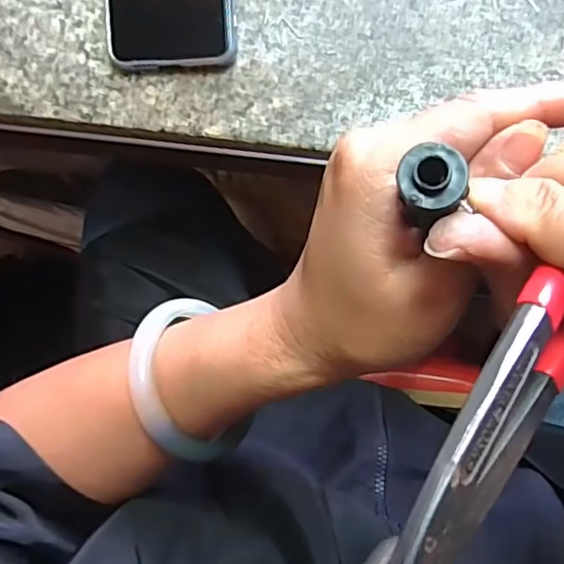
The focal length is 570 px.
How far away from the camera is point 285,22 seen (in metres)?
0.354

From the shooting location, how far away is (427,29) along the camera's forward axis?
338mm

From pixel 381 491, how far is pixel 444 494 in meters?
0.273

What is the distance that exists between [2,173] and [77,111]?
50.6 centimetres

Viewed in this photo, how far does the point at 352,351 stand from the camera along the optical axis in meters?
0.184

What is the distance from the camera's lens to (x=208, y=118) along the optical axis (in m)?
0.356

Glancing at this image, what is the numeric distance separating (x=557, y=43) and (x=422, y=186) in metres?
0.258

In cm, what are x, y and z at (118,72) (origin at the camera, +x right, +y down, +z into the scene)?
(-9.2, -12.8, 36.8)

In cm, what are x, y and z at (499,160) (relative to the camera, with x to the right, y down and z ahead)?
(6.6, -3.6, 15.9)

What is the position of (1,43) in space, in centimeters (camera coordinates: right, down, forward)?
(-16.2, -14.7, 38.5)

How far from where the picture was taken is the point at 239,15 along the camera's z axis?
35.9 centimetres

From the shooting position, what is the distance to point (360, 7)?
34.8cm

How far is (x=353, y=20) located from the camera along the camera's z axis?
348 mm

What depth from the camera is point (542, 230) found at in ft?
0.424

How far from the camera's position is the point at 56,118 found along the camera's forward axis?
373 mm
